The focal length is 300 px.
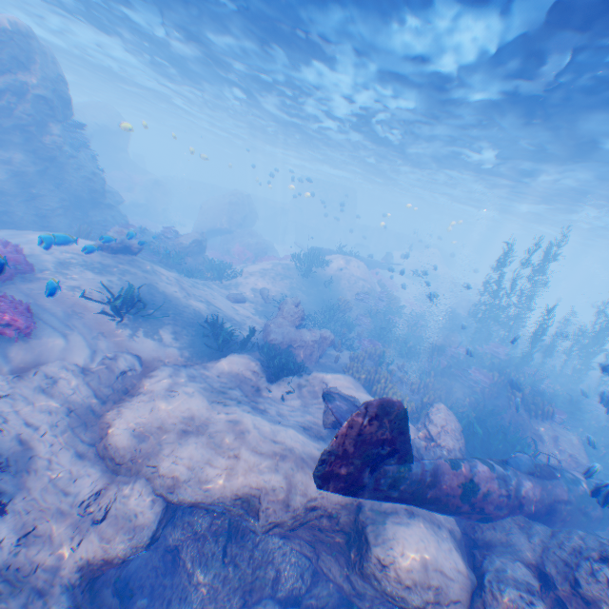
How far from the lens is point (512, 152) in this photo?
18531 mm

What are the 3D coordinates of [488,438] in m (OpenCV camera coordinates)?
(6.26, 4.55, 10.36)

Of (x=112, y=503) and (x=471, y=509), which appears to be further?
(x=471, y=509)

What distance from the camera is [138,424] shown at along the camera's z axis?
277 inches

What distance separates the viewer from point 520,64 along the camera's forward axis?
10.5 m

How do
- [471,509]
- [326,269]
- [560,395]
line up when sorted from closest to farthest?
[471,509] → [560,395] → [326,269]

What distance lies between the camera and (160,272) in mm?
13078

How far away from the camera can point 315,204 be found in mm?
47594

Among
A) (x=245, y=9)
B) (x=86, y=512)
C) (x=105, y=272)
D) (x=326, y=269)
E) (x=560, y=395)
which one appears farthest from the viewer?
(x=326, y=269)

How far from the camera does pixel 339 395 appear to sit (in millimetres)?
7840

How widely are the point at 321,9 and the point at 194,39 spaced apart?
9.12m

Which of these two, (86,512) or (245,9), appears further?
(245,9)

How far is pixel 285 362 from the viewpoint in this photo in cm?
1166

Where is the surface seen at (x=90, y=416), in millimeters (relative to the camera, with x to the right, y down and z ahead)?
(-5051, 2643, 7199)

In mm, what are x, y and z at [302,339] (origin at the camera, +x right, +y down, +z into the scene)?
(-103, 1505, 13195)

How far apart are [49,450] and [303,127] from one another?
93.3ft

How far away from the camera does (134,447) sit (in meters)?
6.66

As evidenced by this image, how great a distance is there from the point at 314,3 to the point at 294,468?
14604mm

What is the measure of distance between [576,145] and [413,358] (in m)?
13.3

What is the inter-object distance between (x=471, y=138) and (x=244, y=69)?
14211 mm

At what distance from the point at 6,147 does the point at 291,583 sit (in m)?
20.1

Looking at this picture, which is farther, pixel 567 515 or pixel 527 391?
pixel 527 391

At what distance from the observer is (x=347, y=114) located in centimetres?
2052
